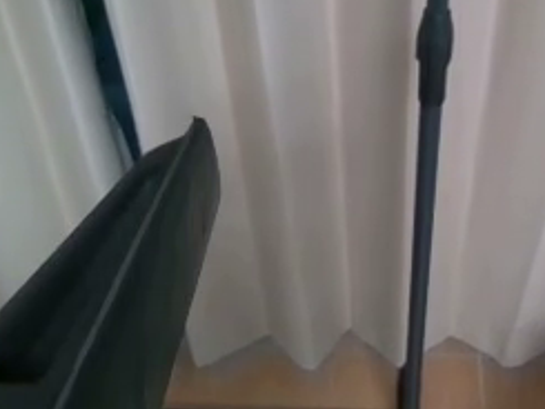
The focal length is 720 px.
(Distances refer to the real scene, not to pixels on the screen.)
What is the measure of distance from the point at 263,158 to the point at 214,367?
0.510 m

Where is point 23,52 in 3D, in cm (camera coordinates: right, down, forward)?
(-30.8, -19.6, 100.8)

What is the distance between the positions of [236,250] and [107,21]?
42.9 cm

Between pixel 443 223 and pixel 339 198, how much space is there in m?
0.169

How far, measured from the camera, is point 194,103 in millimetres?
1009

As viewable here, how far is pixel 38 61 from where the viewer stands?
99.5 centimetres

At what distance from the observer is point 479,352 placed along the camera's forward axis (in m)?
1.347

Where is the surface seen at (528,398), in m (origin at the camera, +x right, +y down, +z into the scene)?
(0.463, 0.356, 1.261)

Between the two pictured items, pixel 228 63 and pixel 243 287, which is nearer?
pixel 228 63

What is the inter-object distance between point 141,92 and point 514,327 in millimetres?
721

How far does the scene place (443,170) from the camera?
3.418 ft

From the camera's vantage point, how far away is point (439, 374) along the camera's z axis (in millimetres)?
1324

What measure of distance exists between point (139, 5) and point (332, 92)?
0.269 meters

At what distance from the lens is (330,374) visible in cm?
134.7

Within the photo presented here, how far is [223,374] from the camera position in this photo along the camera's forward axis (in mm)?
1374

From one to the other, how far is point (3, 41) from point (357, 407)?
31.51 inches

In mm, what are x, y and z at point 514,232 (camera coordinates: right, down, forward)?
(378, 44, 1085)

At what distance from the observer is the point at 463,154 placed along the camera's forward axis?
104.2 centimetres

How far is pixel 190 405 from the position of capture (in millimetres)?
1335

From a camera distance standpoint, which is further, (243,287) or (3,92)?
(243,287)
